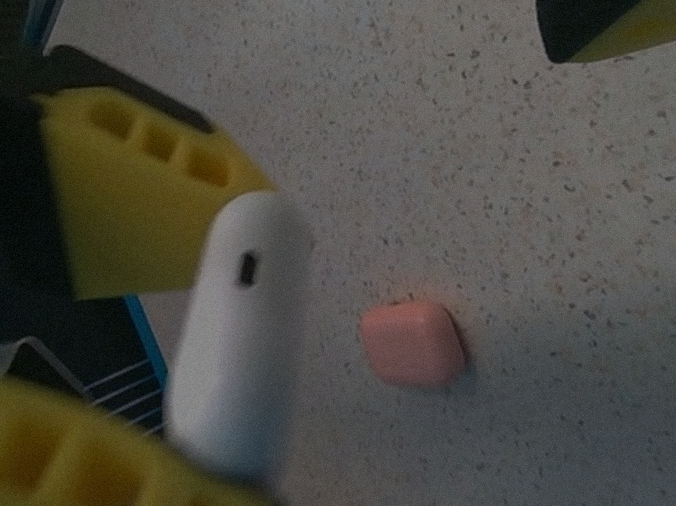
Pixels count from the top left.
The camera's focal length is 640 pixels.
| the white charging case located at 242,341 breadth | 21 mm |
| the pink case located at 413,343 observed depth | 315 mm |
